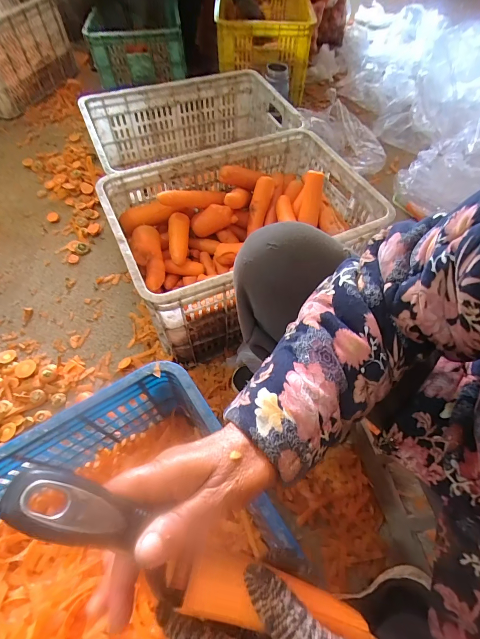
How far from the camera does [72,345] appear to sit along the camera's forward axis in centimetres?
72.9

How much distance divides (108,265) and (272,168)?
474 millimetres

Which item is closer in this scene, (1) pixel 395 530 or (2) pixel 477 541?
(2) pixel 477 541

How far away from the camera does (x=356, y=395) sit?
27.0 cm

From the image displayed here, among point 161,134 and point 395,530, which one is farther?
point 161,134

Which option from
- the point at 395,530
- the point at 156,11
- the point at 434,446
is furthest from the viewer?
the point at 156,11

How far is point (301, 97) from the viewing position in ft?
2.62

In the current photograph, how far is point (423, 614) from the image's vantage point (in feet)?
1.42

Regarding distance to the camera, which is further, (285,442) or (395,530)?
(395,530)

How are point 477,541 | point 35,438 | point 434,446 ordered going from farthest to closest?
1. point 35,438
2. point 434,446
3. point 477,541

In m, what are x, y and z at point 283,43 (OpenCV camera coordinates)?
(0.078, -0.493, 0.566)

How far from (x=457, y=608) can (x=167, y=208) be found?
0.68 m

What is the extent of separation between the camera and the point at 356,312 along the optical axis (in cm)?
28.0

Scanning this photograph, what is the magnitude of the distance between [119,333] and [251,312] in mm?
467

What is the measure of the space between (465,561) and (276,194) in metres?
0.65

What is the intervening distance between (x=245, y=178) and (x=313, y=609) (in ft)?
2.18

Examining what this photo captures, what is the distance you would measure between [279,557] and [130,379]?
0.884ft

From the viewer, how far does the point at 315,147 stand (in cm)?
63.6

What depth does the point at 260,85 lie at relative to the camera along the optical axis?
2.056 feet

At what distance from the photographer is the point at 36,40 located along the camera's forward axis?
3.036 feet

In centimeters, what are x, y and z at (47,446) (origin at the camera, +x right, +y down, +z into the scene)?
(-24.4, 16.1, 40.2)

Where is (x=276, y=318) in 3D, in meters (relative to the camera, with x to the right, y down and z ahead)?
(0.044, -0.002, 0.384)

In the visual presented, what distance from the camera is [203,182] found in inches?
26.81
